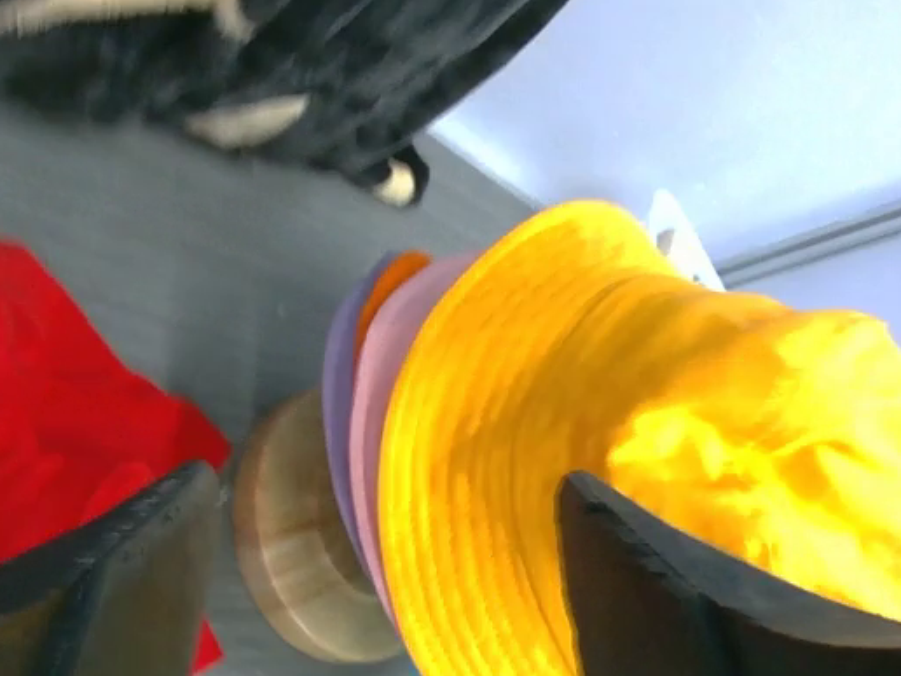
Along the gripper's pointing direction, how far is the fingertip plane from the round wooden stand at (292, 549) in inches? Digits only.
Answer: 4.0
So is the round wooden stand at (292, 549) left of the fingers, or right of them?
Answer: left
